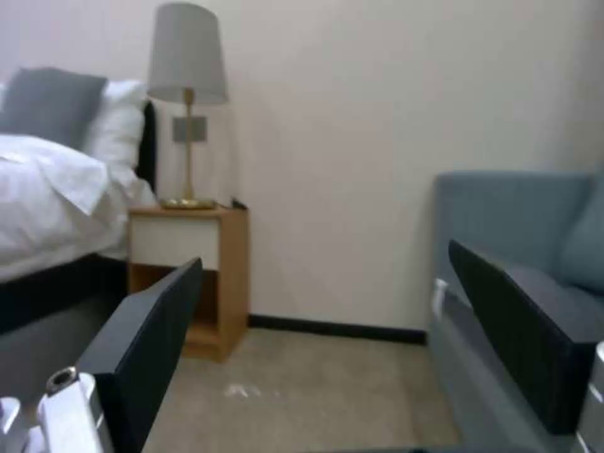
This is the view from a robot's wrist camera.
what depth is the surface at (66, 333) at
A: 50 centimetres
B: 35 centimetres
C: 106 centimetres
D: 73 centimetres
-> C
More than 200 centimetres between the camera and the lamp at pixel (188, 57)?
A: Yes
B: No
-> B
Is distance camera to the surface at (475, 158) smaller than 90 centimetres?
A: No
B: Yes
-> A
